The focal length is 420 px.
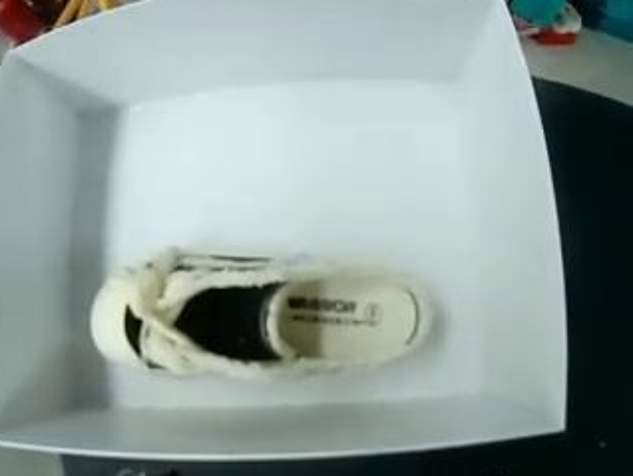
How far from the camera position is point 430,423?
235 millimetres

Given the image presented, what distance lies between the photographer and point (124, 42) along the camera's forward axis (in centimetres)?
29.0

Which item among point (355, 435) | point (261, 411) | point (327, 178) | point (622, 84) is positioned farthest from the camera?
point (622, 84)

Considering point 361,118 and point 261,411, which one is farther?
point 361,118

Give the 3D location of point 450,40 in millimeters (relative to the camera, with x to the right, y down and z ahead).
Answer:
(106, -168, 309)

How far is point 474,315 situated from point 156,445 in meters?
0.27

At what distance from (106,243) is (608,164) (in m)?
0.50

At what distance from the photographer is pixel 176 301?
0.883ft

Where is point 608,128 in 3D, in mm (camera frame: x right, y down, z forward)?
(313, -140, 373)

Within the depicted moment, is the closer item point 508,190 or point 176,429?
point 176,429

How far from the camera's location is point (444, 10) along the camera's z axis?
0.27 meters

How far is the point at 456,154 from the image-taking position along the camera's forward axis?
0.36 m

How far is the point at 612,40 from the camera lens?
133.0cm

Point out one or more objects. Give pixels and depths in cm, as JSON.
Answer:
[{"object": "cream shoe", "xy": [259, 323], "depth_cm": 26.2}]

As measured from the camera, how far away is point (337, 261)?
0.34 meters

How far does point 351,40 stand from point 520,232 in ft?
0.65

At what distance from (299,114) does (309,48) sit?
6.5cm

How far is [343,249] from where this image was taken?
1.137 feet
